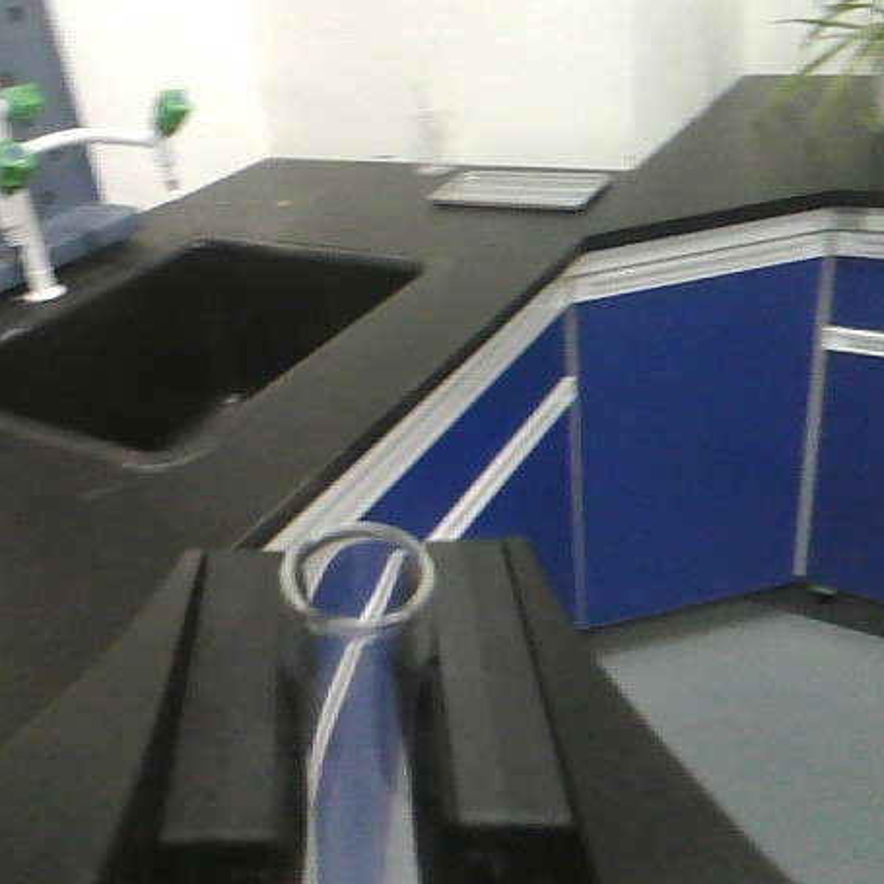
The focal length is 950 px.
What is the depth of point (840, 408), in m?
1.433
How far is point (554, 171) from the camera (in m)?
1.471
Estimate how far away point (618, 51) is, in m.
1.379
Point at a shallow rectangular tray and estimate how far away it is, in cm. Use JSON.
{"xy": [476, 189], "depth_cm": 144.5}
